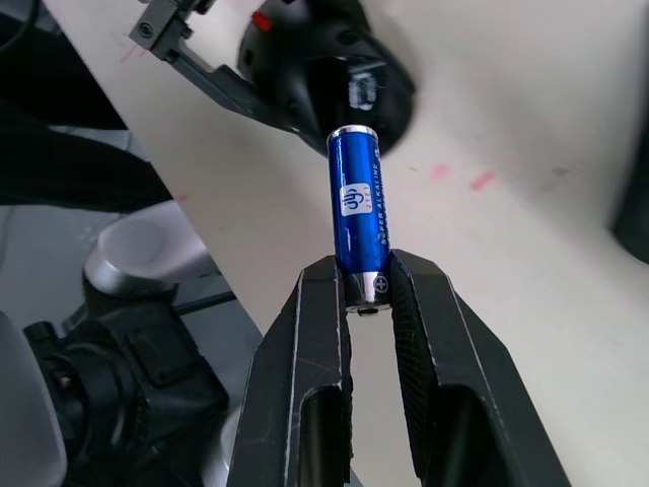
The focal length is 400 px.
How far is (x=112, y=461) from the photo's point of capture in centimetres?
26.2

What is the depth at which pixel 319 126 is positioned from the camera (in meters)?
0.18

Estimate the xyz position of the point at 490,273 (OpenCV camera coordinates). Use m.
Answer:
(0.071, 0.014, 0.166)

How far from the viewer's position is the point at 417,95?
0.18m

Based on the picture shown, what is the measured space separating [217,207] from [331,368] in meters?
0.18

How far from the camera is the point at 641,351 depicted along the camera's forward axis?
0.468ft

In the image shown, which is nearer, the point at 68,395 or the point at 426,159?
the point at 426,159

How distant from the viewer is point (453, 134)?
17.5cm

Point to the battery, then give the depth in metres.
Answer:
(358, 213), 0.098 metres

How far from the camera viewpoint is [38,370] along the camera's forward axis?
240 mm

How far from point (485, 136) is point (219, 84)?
118 millimetres

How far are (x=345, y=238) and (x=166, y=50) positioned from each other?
4.91 inches

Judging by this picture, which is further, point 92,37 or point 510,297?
point 92,37

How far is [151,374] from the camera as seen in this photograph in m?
0.30

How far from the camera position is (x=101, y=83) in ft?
0.92

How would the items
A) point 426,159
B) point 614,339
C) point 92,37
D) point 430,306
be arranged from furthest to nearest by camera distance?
point 92,37 > point 426,159 > point 614,339 > point 430,306

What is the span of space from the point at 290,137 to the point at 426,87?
0.07 m

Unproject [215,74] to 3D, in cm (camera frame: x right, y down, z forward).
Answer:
(-4.7, -7.3, 17.4)
